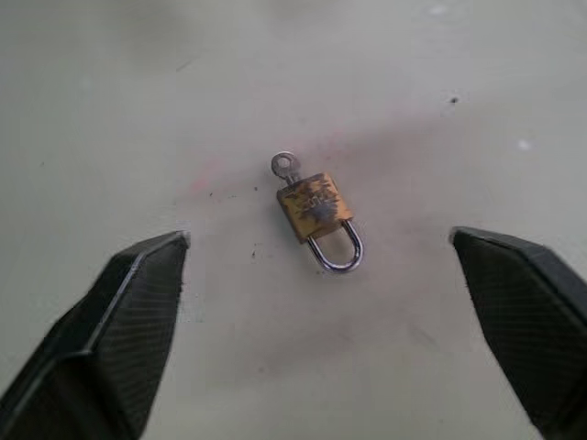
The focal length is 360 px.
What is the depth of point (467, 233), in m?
0.094
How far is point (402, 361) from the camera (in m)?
0.120
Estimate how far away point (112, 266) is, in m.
0.072
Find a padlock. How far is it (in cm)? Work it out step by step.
Location: (316, 211)
Edges: (286, 152), (348, 271)
Span in the image = sqrt((348 - 286)**2 + (271 - 152)**2) = 134 px
True span ~ 5.5 cm
Distance from the camera = focal length * true span / span in the image = 360 * 5.5 / 134 = 14.8 cm
